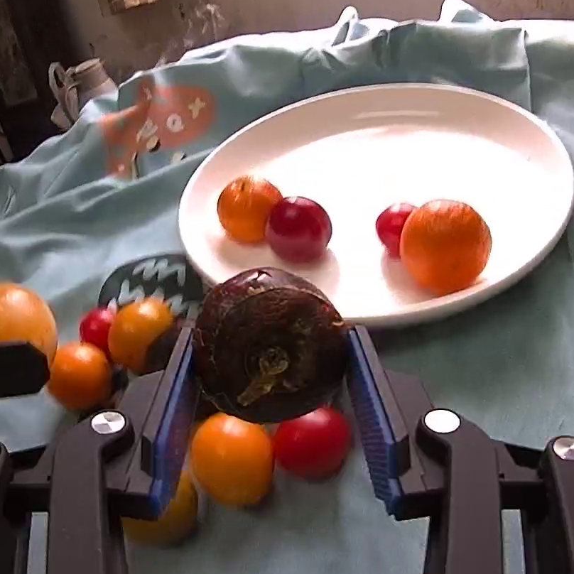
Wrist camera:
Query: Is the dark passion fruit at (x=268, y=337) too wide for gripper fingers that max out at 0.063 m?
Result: No.
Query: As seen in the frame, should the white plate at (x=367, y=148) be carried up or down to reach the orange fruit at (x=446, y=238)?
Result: Down.
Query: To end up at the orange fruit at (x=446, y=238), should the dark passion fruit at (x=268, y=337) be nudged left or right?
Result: Right.
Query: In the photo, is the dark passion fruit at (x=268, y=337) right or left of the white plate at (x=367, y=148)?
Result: Left.
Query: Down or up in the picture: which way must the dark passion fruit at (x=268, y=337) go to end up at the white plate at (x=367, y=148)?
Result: Up.
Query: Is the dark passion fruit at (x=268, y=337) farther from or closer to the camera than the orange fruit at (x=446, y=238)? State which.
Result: Closer.
